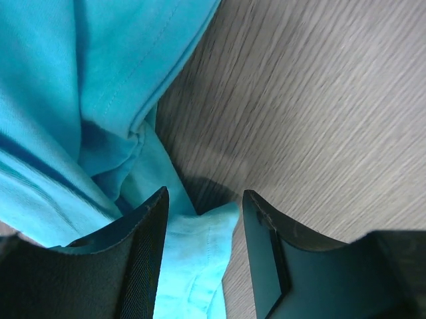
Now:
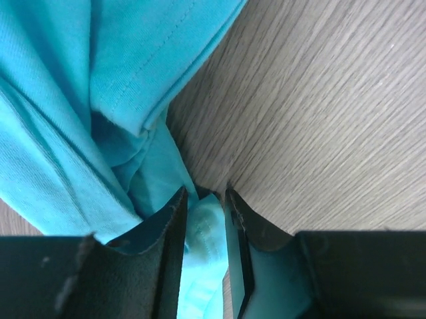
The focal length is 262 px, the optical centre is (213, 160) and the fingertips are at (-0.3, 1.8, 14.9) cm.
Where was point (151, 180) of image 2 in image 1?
[143, 184]
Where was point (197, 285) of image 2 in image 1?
[197, 286]
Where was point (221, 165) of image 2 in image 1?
[208, 166]
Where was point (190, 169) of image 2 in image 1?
[180, 172]
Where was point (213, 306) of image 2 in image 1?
[215, 307]
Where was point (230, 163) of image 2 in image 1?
[216, 163]
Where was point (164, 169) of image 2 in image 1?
[155, 174]
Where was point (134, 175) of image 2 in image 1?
[125, 180]
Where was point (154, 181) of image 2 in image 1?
[147, 185]
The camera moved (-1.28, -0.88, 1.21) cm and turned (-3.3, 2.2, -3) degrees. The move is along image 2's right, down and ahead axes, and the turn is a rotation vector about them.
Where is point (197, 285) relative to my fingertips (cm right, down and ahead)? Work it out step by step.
Match in image 1: (197, 286)
Lens distortion: small
With the camera's turn undone = (197, 286) rotated by (3.3, -2.2, 3) degrees = (181, 267)
Disparity in y = 267 - 285 = -18 px
Pixels from centre = 267 - 160 = 107 px
Depth = (focal length * move down - pixels from centre * move ahead) / disparity = (262 * (-0.88) - 107 * 1.21) / (-18) = (-230.56 - 129.47) / (-18) = -360.03 / (-18) = 20.0 cm
Right of the camera = (x - centre x) * depth / focal length = (197 - 213) * 20.0 / 262 = -1.2 cm
Down from the camera = (y - centre y) * depth / focal length = (285 - 160) * 20.0 / 262 = 9.5 cm
Offset = (right, down, depth) - fingertips = (-1.2, 9.5, 20.0) - (-0.3, 1.8, 14.9) = (-0.9, 7.7, 5.1) cm
Between the fingers? no
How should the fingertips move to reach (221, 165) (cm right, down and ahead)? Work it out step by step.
Match in image 1: (208, 166)
Lens distortion: small
With the camera's turn undone = (208, 166) rotated by (3.3, -2.2, 3) degrees = (198, 150)
Disparity in x = 198 - 221 = -23 px
Pixels from centre = 198 - 213 = -15 px
Depth = (focal length * move right - pixels from centre * move ahead) / disparity = (262 * (-1.28) - (-15) * 1.21) / (-23) = (-335.36 - (-18.15)) / (-23) = -317.21 / (-23) = 13.8 cm
Right of the camera = (x - centre x) * depth / focal length = (221 - 213) * 13.8 / 262 = 0.4 cm
Down from the camera = (y - centre y) * depth / focal length = (165 - 160) * 13.8 / 262 = 0.3 cm
Offset = (right, down, depth) - fingertips = (0.4, 0.3, 13.8) - (-0.3, 1.8, 14.9) = (0.7, -1.5, -1.1) cm
Between the fingers? no
